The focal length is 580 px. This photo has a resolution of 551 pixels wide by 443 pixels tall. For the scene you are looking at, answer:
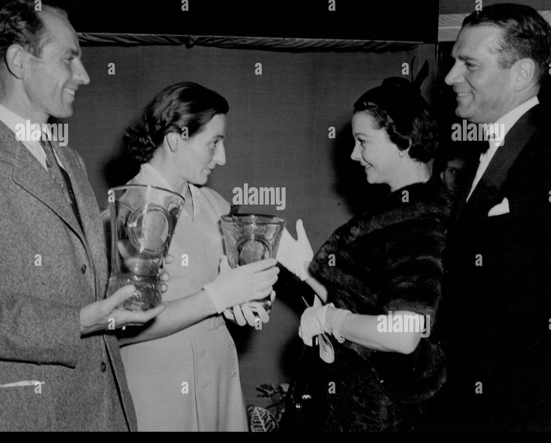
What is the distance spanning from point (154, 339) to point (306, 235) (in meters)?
0.55

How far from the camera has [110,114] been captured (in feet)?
5.84

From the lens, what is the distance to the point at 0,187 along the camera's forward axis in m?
1.32

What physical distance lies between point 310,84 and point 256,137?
26 centimetres

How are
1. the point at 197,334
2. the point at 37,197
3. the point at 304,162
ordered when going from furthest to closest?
the point at 304,162 → the point at 197,334 → the point at 37,197

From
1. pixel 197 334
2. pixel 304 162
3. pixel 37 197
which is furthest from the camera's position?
pixel 304 162

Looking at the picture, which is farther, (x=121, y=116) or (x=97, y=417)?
(x=121, y=116)

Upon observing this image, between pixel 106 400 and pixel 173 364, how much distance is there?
0.68 ft

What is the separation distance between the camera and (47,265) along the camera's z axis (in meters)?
1.37

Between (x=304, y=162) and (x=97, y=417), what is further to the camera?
(x=304, y=162)

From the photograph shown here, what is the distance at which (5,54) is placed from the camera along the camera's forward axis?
1.45 m

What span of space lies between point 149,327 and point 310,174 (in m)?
0.71

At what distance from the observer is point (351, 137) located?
1.88m

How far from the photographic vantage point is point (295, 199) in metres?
1.86

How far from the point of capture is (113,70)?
5.95 feet

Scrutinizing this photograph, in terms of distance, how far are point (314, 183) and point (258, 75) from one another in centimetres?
39

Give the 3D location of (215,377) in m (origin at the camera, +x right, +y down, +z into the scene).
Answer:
(-0.17, 0.43, 1.61)

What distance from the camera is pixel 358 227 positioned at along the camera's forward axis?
63.5 inches

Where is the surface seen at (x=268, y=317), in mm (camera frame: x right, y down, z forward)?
(-20, 282, 1715)

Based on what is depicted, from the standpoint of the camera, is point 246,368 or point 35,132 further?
point 246,368

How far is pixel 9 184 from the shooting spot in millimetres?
1330

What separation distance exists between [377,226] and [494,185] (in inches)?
14.6

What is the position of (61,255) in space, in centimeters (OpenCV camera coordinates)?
(-51, 8, 137)
